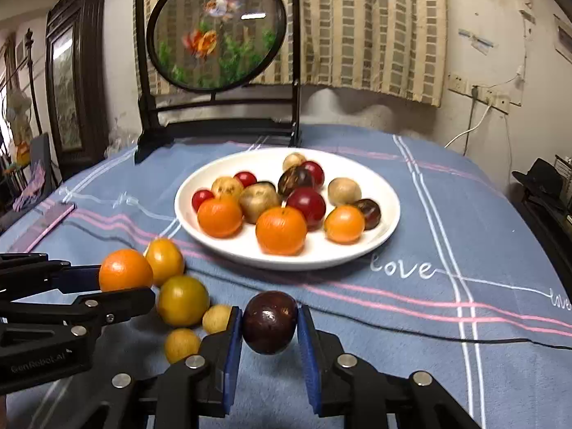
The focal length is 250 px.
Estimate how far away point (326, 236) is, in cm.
25.1
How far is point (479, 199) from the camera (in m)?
0.30
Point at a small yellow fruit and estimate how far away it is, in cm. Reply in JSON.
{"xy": [180, 344], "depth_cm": 14.7}
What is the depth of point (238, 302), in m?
0.20
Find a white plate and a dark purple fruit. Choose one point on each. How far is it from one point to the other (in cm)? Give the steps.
White plate: pixel (255, 159), depth ~ 36.4 cm
Dark purple fruit: pixel (269, 319), depth ~ 10.8 cm
Offset across the image ~ 16.9 cm
Depth offset = 36.4 - 10.8 = 25.6 cm
Distance = sqrt(offset across the image**2 + depth offset**2) = sqrt(16.9**2 + 25.6**2) = 30.7 cm
